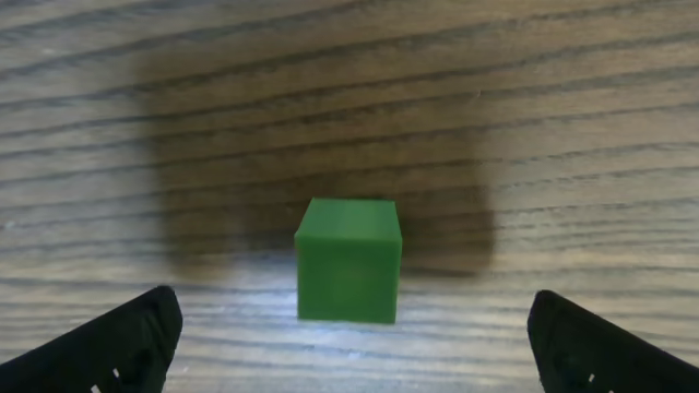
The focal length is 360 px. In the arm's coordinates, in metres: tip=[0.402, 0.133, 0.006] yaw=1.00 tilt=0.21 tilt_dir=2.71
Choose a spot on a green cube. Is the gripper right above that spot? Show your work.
Green cube: pixel (348, 260)
Spot straight below the gripper: (349, 310)
Offset right in the picture ≈ 0.000 m
Offset up in the picture ≈ 0.018 m
Picture right, in the arm's axes = (cos(yaw), sin(yaw)) = (cos(1.00), sin(1.00)) = (0.540, 0.841)
Picture up, in the arm's axes = (-sin(yaw), cos(yaw)) = (-0.841, 0.540)
Move = offset right * picture right + offset up * picture up = 0.000 * (0.540, 0.841) + 0.018 * (-0.841, 0.540) = (-0.015, 0.010) m
Goal = tip + move = (0.402, 0.133) + (-0.015, 0.010) = (0.387, 0.143) m
Length of the move = sqrt((-0.015)^2 + 0.010^2) = 0.018 m
Lined up (within 0.02 m)? 0.018 < 0.02, so yes
